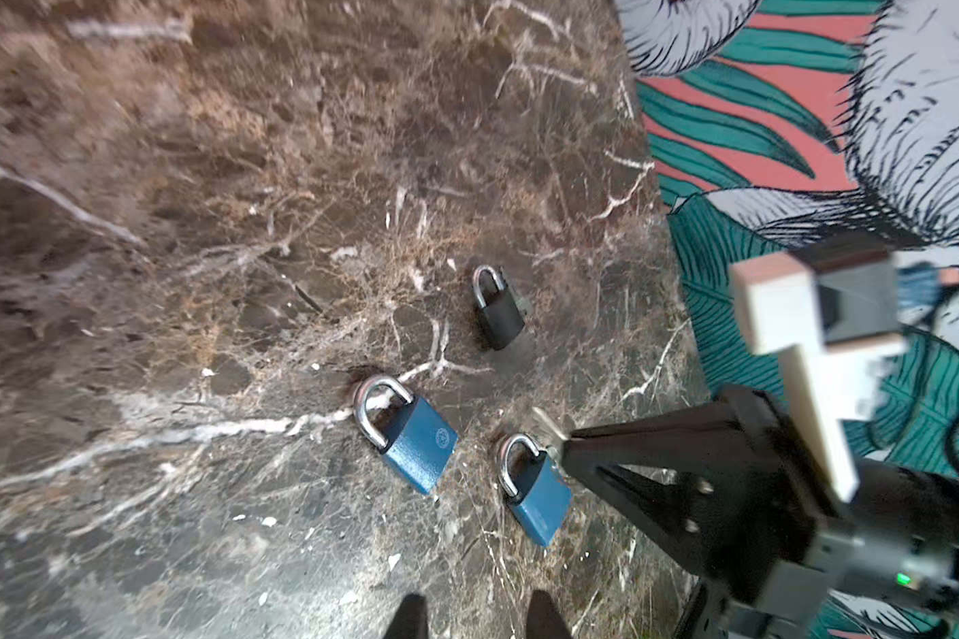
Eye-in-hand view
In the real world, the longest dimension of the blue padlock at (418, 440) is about 63 millimeters.
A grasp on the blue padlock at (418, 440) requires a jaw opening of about 34 millimeters.
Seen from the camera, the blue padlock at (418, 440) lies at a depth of 240 millimeters.
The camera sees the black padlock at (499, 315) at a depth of 298 millimeters.
